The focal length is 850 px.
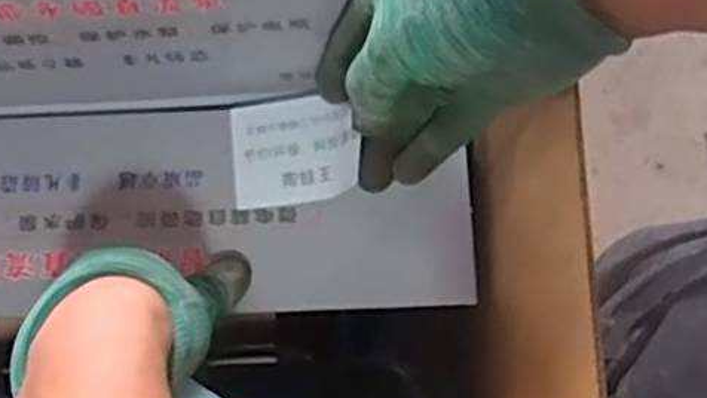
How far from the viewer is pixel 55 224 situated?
1.504 feet

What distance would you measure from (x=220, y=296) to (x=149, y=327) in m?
0.114

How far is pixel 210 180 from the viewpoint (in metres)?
0.473

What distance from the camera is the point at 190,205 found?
46.6cm

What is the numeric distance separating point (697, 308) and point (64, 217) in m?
0.323

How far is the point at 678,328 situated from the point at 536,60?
0.152 meters

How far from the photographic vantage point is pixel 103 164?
471mm

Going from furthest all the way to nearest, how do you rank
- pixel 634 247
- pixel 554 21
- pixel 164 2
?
pixel 634 247, pixel 164 2, pixel 554 21

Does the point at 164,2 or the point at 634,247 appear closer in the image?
the point at 164,2

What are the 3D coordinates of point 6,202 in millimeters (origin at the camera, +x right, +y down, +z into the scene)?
(-190, 2, 460)

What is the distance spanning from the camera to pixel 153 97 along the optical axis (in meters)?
0.479

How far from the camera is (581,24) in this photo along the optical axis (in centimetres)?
32.4

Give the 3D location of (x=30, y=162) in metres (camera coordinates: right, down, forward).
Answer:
(-0.180, -0.020, 0.470)

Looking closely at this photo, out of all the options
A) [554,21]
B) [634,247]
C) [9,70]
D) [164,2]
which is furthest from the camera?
[634,247]

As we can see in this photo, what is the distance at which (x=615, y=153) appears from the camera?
1.509 metres

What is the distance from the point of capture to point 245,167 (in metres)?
0.475

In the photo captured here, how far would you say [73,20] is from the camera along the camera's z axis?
0.409m

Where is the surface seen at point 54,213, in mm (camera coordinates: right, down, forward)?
(-164, 8, 460)

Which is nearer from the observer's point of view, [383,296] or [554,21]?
[554,21]

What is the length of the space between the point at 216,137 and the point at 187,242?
0.063 meters

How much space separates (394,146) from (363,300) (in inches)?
4.26

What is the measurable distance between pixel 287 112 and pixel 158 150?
7.5 cm
